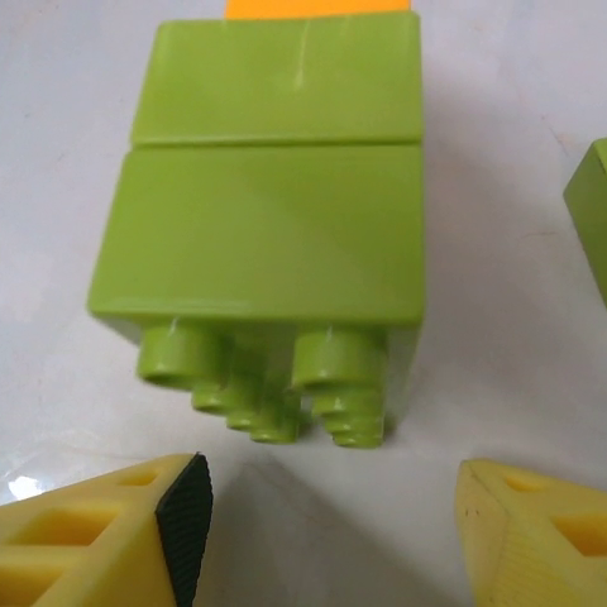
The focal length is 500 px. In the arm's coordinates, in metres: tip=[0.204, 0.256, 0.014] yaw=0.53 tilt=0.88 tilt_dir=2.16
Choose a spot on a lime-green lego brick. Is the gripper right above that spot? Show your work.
Lime-green lego brick: pixel (333, 79)
Going straight down, the gripper lands at: (340, 482)
Offset right in the image: about 0.003 m
Offset up in the image: about 0.042 m
Image right, in the arm's axes = (cos(yaw), sin(yaw)) = (cos(0.53), sin(0.53)) = (0.863, 0.506)
Image up, in the arm's axes = (-sin(yaw), cos(yaw)) = (-0.506, 0.863)
Move = offset right * image right + offset up * image up = 0.003 * (0.863, 0.506) + 0.042 * (-0.506, 0.863) = (-0.019, 0.038) m
Target = tip + move = (0.204, 0.256) + (-0.019, 0.038) = (0.185, 0.294) m
Length of the move = sqrt((-0.019)^2 + 0.038^2) = 0.042 m
Lined up (within 0.02 m)? 0.042 >= 0.02, so no
